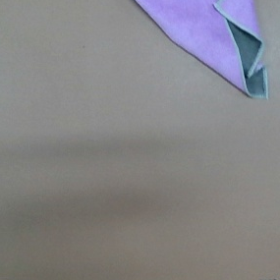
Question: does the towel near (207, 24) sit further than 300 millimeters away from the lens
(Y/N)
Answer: Y

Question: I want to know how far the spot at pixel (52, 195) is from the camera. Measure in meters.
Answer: 0.625

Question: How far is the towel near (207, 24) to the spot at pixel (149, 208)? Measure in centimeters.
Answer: 29.8

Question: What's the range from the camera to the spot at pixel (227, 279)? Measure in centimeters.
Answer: 60.8

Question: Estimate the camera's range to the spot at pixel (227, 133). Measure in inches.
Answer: 22.9

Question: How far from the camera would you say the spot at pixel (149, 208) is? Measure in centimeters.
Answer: 60.9

